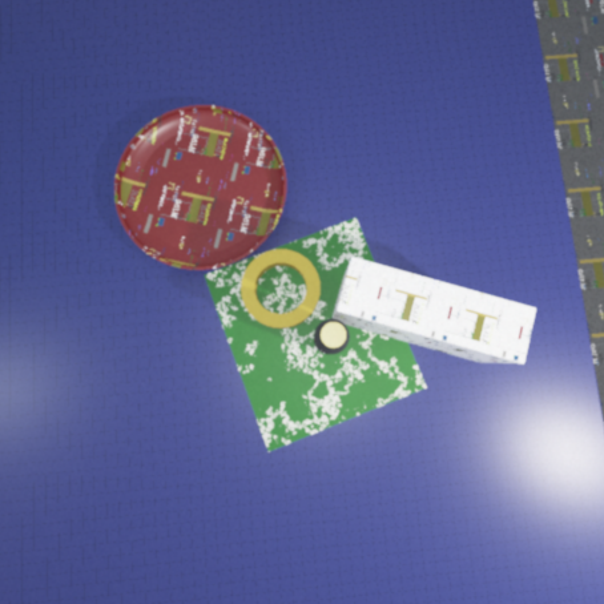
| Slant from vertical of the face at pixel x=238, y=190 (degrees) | 90 |
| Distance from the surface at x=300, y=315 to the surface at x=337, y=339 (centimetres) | 13.2 |
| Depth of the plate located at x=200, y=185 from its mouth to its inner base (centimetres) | 1.8 |
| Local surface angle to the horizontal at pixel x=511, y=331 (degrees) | 0 |
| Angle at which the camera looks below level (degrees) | 83 |
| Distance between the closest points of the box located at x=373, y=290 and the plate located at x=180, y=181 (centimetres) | 12.6 |
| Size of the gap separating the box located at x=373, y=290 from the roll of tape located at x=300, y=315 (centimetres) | 2.7 |
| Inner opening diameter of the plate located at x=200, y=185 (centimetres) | 25.0 |
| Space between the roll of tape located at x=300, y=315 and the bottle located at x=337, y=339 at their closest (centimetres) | 2.2 |
